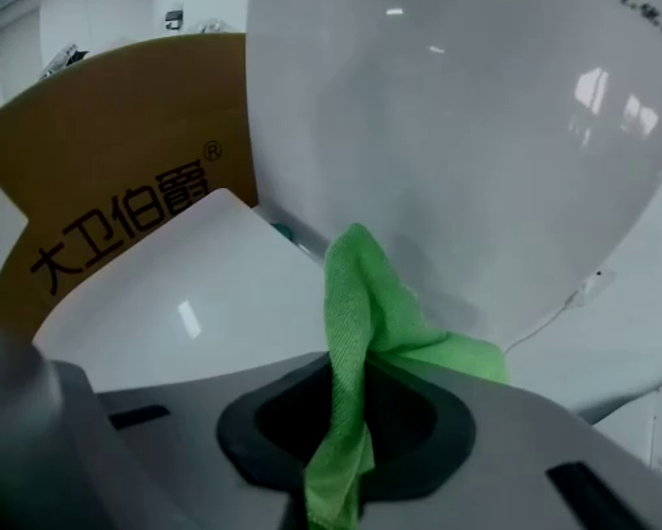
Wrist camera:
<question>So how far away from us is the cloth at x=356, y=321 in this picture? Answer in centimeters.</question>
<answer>about 10.0 centimeters</answer>
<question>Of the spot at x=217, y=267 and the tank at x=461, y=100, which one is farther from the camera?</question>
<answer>the spot at x=217, y=267</answer>
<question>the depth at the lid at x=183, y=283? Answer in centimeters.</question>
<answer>about 15.7 centimeters</answer>
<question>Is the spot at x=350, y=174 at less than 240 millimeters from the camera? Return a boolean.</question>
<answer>true</answer>
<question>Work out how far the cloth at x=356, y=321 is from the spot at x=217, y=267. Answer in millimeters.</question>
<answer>about 133 millimeters</answer>
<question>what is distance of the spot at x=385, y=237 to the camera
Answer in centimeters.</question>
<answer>about 14.5 centimeters</answer>
